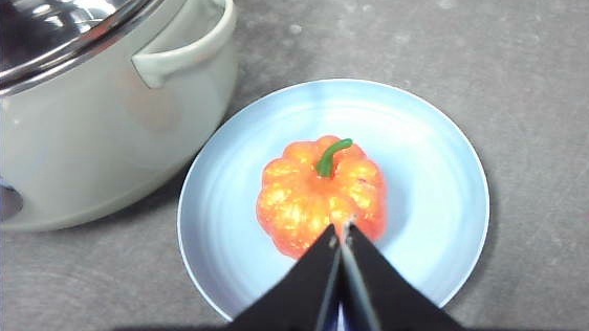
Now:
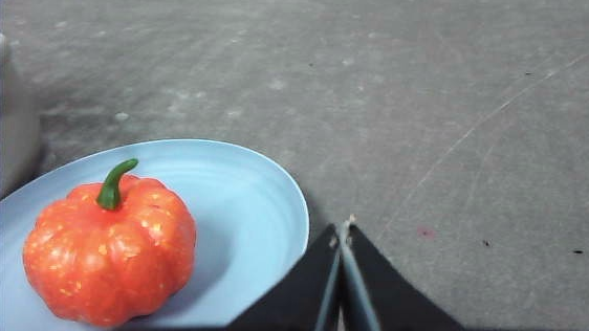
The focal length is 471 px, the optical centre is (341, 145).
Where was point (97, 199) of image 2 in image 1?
[315, 167]
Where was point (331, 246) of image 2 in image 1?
on the gripper
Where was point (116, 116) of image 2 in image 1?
[291, 28]
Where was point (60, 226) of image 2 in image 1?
[289, 190]
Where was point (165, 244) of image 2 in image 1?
[372, 217]
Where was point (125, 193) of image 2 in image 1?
[336, 162]
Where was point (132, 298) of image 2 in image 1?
hidden
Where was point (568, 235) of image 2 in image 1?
out of view
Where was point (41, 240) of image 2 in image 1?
[274, 199]
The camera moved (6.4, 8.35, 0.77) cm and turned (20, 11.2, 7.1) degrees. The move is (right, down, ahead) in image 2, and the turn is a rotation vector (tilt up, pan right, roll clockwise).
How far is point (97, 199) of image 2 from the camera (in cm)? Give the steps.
Same point in image 1: (315, 167)
Lens distortion: small
With the camera's turn undone = (315, 167) rotated by (-20, -11.2, -7.1) degrees = (228, 355)
Parallax in y = 355 − 199 = 156 px
Pixels from centre = 355 − 145 = 210 px
Depth = (focal length × move down − pixels from centre × move ahead) ÷ parallax = (471 × 8.35 − 210 × 0.77) ÷ 156 = (3932.85 − 161.7) ÷ 156 = 3771.15 ÷ 156 = 24.2 cm
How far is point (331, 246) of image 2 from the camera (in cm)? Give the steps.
Same point in image 1: it moves with the camera, so can't triangulate
Depth by eye ≈ 11.1 cm
